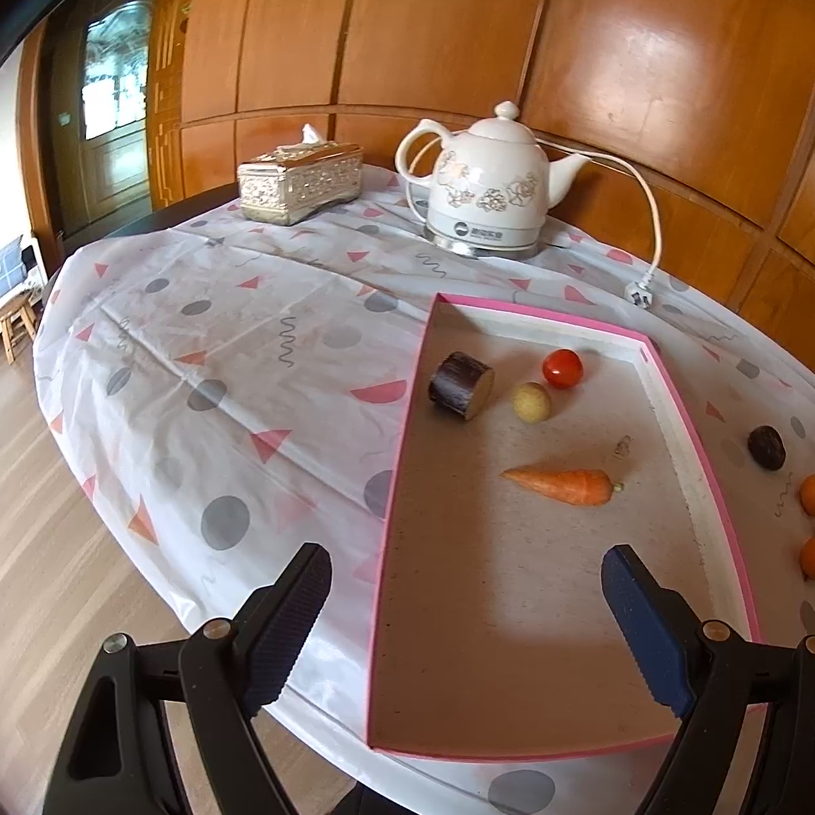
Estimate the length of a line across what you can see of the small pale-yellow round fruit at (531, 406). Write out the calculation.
Physical size ≈ 2.5 cm
Edge pixels: (531, 382), (531, 423)
Size in pixels = 423 − 382 = 41 px
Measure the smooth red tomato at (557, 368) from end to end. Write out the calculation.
Physical size ≈ 2.9 cm
Edge pixels: (542, 368), (583, 368)
Size in pixels = 583 − 542 = 41 px
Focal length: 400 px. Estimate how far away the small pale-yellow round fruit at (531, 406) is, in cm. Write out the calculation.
Depth = focal length × physical size ÷ size in pixels = 400 × 2.5 ÷ 41 = 24.4 cm
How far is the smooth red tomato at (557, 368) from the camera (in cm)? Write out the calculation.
Depth = focal length × physical size ÷ size in pixels = 400 × 2.9 ÷ 41 = 28.3 cm
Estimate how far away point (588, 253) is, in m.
0.48
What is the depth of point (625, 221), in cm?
45.0
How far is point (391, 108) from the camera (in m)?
0.48
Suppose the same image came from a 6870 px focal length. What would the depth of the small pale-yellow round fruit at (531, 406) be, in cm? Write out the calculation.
Depth = focal length × physical size ÷ size in pixels = 6870 × 2.5 ÷ 41 = 418.9 cm
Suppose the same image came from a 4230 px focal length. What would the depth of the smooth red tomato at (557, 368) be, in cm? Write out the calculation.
Depth = focal length × physical size ÷ size in pixels = 4230 × 2.9 ÷ 41 = 299.2 cm
